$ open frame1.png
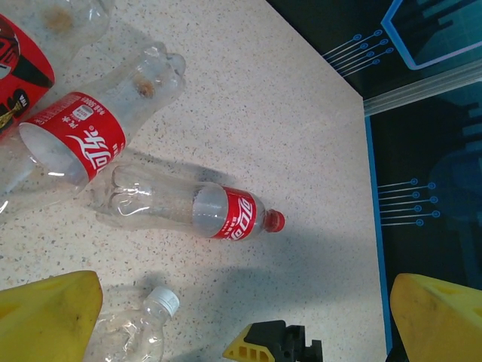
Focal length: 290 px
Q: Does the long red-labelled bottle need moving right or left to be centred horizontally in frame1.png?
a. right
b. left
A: a
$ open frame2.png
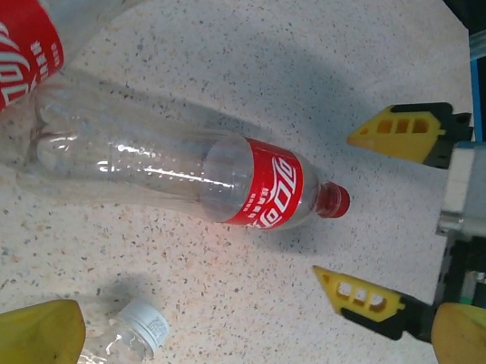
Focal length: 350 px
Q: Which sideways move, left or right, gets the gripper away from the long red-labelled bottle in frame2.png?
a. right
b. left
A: a
